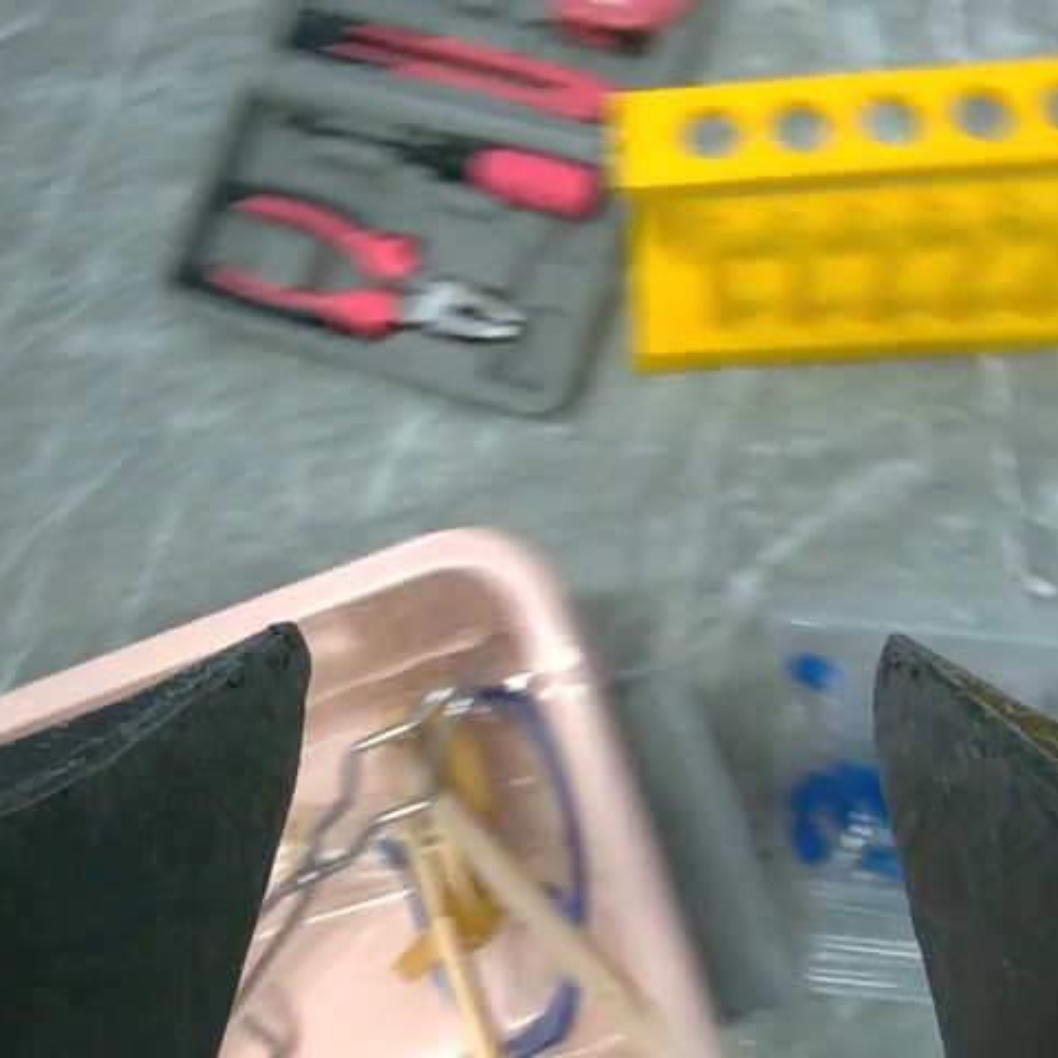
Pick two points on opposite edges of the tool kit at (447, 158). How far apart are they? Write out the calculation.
Physical size: about 18.8 cm
Opposite edges: (248, 89), (618, 218)
Size in the image = sqrt((618 - 248)^2 + (218 - 89)^2) = 392 px
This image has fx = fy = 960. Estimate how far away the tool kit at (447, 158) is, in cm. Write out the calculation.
Depth = focal length * physical size / size in the image = 960 * 18.8 / 392 = 46.0 cm
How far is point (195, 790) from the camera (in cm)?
10.9
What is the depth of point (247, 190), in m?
0.441
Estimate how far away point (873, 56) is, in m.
0.438
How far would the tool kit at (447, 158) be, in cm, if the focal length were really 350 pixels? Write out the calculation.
Depth = focal length * physical size / size in the image = 350 * 18.8 / 392 = 16.8 cm
